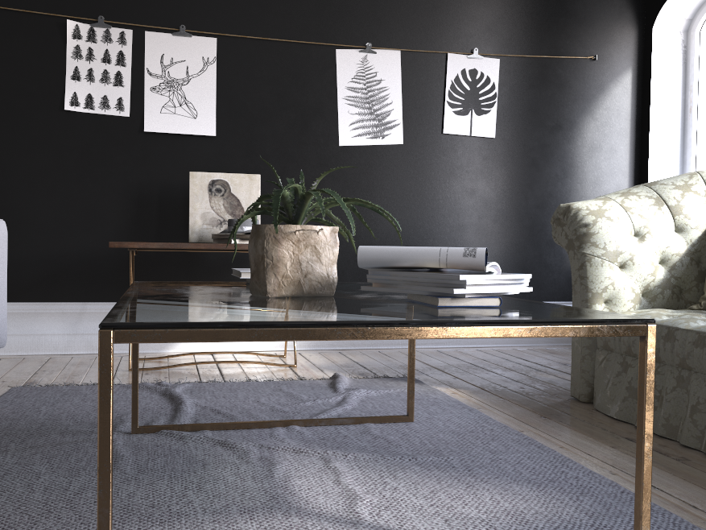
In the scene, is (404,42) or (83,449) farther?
(404,42)

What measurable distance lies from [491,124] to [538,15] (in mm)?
891

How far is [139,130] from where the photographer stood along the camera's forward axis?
4.57m

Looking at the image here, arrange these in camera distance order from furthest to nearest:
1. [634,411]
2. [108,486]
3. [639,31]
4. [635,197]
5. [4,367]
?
[639,31] → [4,367] → [635,197] → [634,411] → [108,486]

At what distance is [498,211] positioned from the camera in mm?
5238

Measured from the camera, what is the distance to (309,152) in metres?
4.87

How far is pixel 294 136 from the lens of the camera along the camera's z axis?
4832 mm

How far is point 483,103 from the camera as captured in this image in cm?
517

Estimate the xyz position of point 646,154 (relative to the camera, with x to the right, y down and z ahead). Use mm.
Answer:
(2224, -840, 5479)

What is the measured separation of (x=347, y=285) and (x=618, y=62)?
12.8ft

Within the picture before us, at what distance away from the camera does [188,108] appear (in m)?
4.64

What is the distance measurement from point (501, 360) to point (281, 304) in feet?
10.4

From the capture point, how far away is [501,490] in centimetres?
207

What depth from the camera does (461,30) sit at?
5.13m

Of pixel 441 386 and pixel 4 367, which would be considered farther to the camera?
pixel 4 367

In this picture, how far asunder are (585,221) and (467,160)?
188 centimetres

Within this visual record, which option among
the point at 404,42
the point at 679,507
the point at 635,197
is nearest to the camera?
the point at 679,507

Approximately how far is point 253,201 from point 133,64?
119cm

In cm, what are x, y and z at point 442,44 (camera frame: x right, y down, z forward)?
(63, -156, 509)

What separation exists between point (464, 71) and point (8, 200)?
3182 mm

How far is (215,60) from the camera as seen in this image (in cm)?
468

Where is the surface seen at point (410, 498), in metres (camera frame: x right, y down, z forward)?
(0.16, 0.65, 1.98)

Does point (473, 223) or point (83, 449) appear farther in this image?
point (473, 223)
